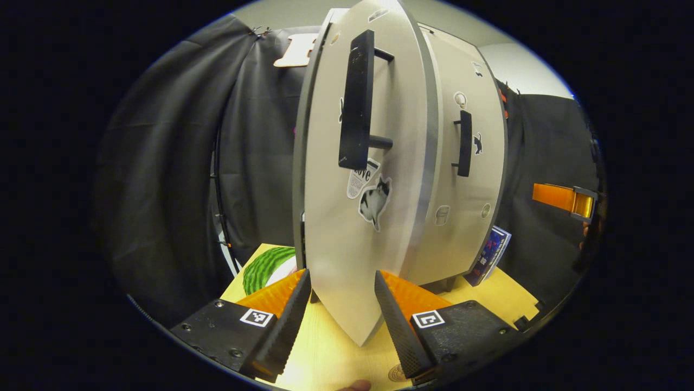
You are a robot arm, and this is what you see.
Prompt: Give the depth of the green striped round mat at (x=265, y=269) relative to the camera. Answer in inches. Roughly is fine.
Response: 16

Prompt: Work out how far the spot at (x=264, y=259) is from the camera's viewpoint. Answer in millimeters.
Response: 441

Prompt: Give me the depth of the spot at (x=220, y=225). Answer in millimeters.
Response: 607

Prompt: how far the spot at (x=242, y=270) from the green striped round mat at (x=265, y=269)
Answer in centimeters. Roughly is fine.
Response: 24

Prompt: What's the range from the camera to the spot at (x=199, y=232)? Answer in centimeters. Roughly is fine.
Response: 47

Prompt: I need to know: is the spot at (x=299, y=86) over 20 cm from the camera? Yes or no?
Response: yes

